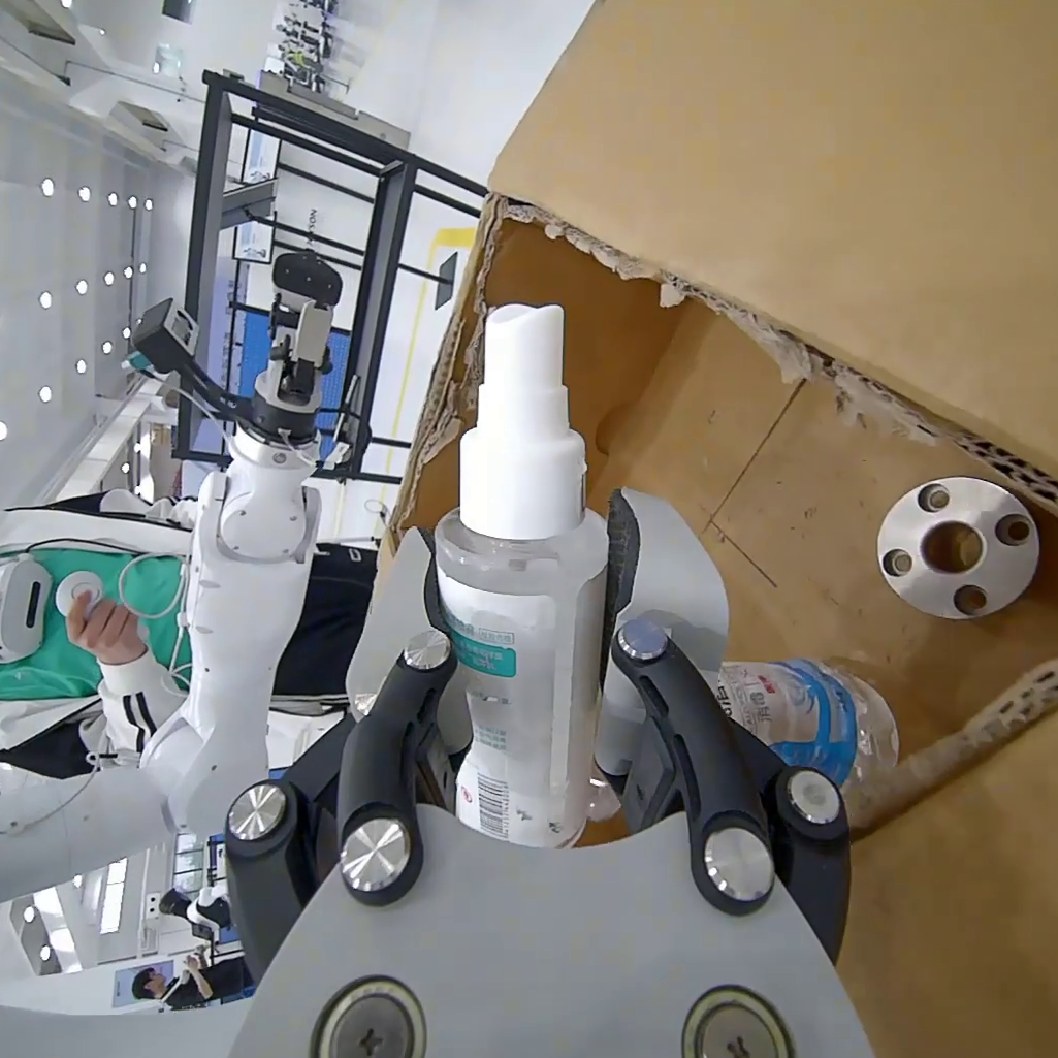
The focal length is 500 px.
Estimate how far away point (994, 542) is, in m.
0.181
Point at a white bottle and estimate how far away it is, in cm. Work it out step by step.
Location: (522, 552)
Edges: (439, 576), (604, 576)
Apparent size = 604 - 439 = 165 px
Physical size ~ 3.3 cm
Depth = focal length * physical size / apparent size = 500 * 3.3 / 165 = 10.0 cm
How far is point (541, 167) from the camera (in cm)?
20.2
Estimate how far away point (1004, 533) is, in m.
0.183
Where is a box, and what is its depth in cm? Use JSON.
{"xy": [847, 250], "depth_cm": 9.5}
